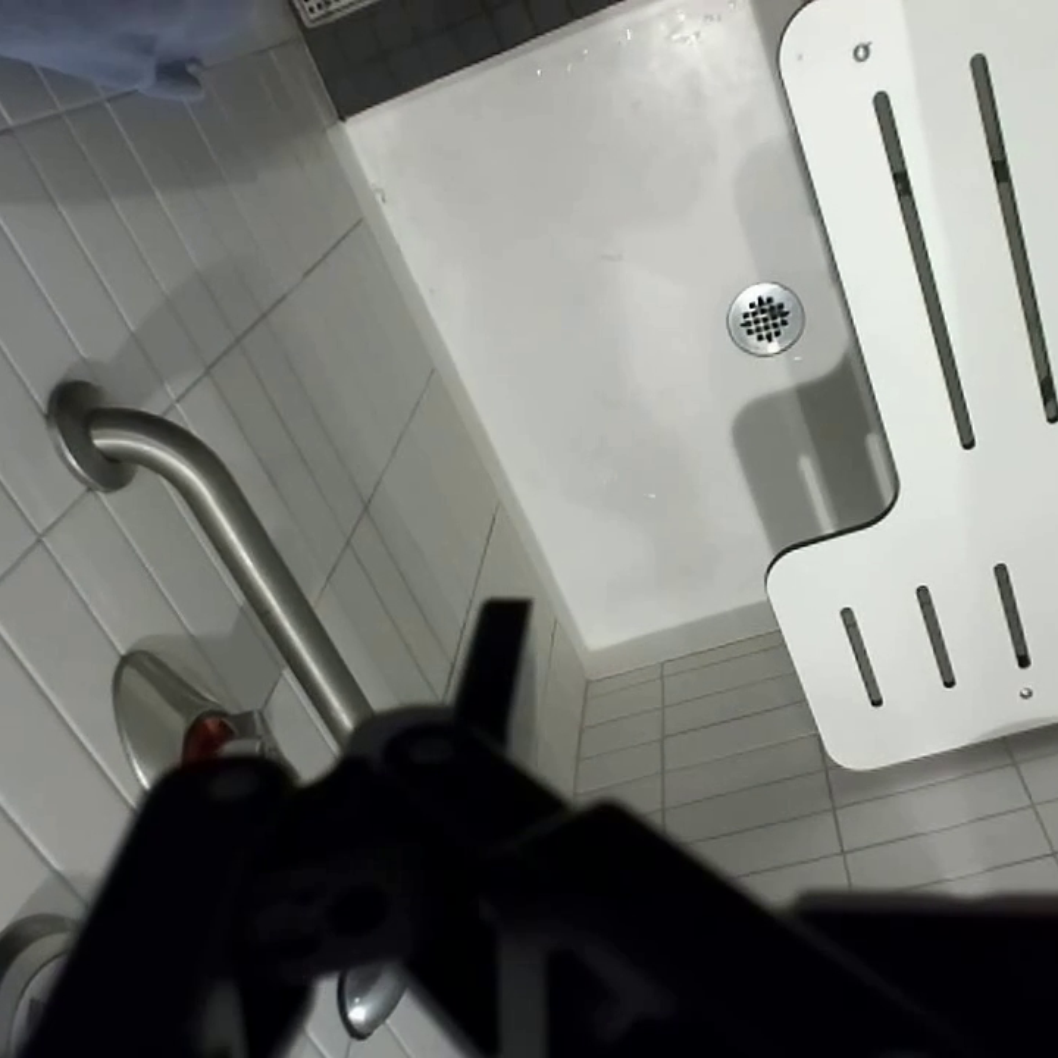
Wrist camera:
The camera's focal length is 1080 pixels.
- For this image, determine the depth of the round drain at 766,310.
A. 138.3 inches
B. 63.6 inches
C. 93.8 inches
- B. 63.6 inches
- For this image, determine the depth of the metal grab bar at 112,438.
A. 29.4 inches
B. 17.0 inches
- A. 29.4 inches
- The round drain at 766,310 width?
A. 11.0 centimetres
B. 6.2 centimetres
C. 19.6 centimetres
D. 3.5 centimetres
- A. 11.0 centimetres
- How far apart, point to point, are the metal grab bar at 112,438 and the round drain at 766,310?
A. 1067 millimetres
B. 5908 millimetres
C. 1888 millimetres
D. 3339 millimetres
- A. 1067 millimetres
